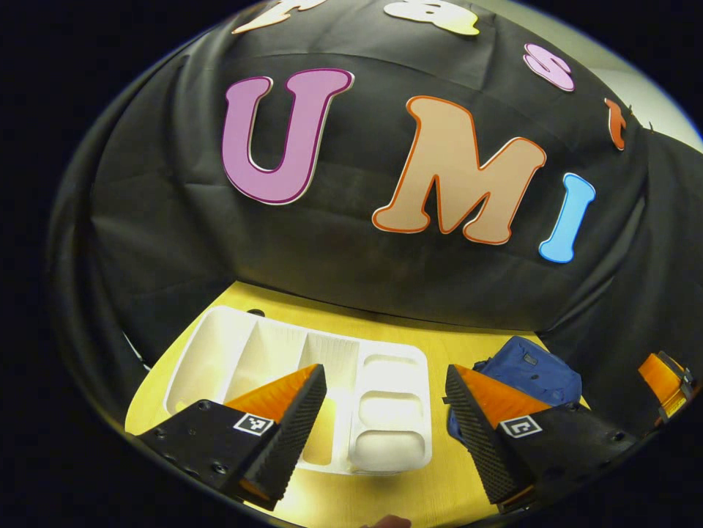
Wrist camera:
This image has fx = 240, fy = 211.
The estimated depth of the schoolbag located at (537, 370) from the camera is 38 centimetres.
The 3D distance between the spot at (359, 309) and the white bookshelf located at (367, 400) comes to 44 centimetres.
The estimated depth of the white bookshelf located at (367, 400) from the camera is 25 centimetres.
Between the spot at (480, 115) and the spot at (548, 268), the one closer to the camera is the spot at (480, 115).
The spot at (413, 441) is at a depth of 20 centimetres.
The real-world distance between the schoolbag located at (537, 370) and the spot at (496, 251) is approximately 36 centimetres.
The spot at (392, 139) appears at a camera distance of 35 centimetres.
